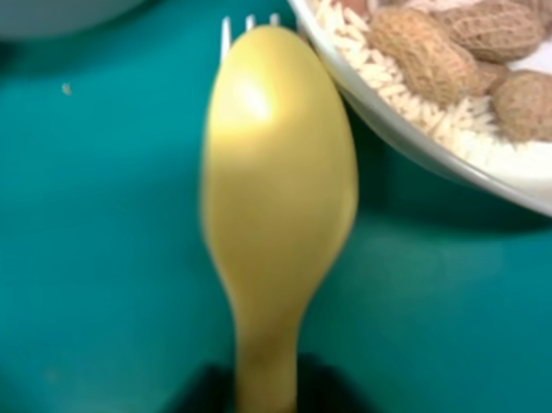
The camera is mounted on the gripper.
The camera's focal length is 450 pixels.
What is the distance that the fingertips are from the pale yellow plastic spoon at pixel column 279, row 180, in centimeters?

4.3cm

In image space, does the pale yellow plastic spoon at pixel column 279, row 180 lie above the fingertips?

yes

